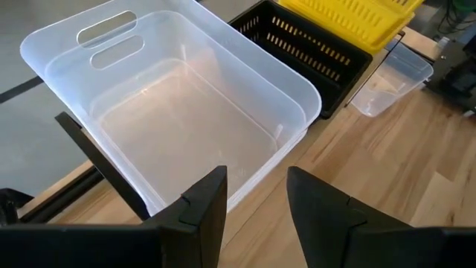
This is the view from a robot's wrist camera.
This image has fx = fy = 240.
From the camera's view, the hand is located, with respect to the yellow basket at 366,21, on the left.
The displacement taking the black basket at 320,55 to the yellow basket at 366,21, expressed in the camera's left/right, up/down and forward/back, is 49 mm right, 35 mm up and 22 mm back.
